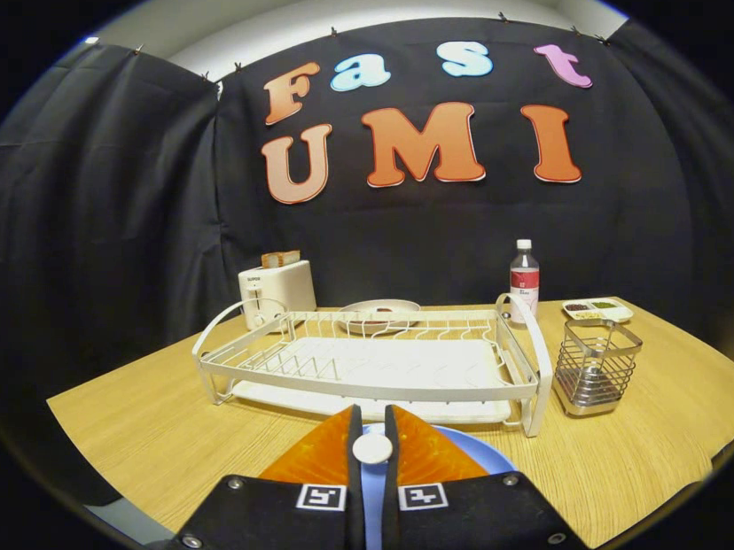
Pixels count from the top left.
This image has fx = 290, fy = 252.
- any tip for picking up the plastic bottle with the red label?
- Grip it gently around the body and keep it upright.
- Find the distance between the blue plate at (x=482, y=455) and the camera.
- 17.8 cm
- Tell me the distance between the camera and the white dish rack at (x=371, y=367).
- 40.6 cm
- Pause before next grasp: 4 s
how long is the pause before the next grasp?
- 4 seconds
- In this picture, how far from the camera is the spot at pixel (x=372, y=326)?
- 56.9 cm
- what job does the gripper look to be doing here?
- Probably putting dishes in the rack
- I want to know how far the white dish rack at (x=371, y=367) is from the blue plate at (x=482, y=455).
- 24.4 cm
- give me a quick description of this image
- A gripper with orange fingers faces a wooden table holding a white dish rack, toaster, bottle and wire basket, with Fast UMI letters on a black curtain behind.
